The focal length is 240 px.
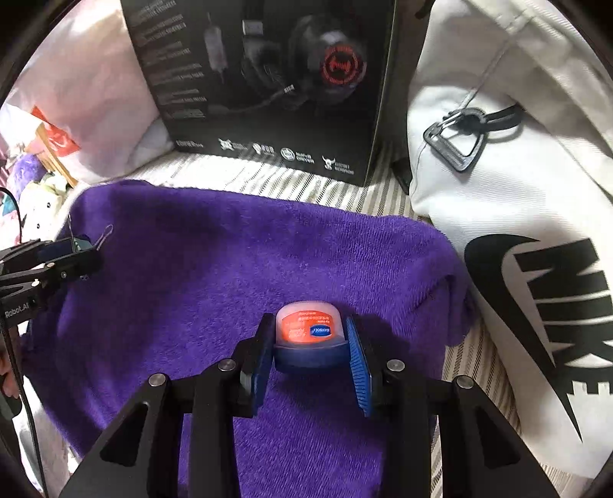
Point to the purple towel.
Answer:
(249, 261)

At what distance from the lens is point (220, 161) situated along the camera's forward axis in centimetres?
19.9

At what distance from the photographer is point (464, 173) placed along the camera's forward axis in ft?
0.322

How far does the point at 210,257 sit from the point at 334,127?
0.119 m

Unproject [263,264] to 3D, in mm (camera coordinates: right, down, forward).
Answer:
(-29, 2, 140)

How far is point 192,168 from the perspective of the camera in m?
0.199

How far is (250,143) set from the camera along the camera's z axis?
0.570 ft

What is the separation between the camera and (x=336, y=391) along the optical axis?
0.109 meters

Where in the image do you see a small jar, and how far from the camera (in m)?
[308, 329], 0.103 m

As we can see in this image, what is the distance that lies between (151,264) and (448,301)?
7.46 inches

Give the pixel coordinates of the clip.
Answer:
(80, 245)

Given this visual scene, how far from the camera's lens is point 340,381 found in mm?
111

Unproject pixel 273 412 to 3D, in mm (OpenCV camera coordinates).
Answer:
(-20, 80, 104)

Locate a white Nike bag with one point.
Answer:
[517,229]

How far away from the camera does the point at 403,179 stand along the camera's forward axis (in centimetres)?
17.9

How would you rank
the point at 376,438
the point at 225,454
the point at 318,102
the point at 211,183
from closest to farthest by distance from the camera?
the point at 225,454, the point at 376,438, the point at 318,102, the point at 211,183

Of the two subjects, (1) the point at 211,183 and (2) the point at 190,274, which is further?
(1) the point at 211,183

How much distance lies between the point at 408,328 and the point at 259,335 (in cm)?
7.1

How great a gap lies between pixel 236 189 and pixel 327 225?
0.103 m

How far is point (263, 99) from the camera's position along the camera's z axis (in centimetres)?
13.2

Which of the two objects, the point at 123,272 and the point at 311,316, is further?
the point at 123,272
